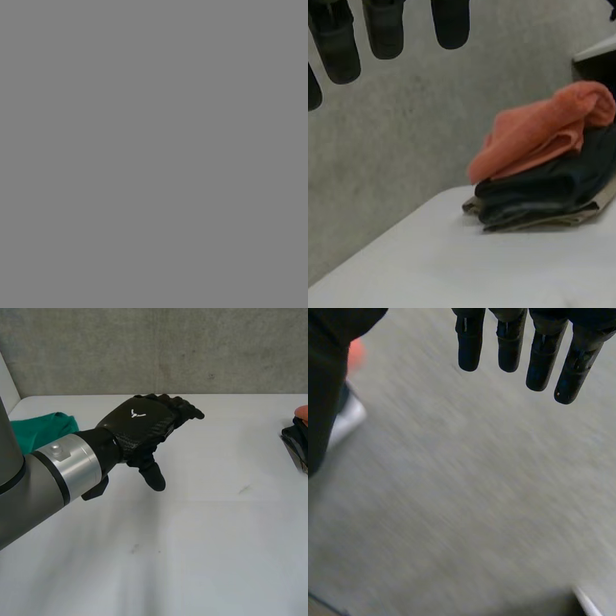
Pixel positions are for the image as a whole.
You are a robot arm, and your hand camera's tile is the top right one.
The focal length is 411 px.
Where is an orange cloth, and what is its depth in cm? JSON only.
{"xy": [541, 131], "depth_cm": 55.8}
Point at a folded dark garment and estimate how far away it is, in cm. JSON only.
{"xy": [557, 188], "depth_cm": 55.3}
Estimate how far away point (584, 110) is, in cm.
53.7
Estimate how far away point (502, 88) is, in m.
1.265
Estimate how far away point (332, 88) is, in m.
0.806
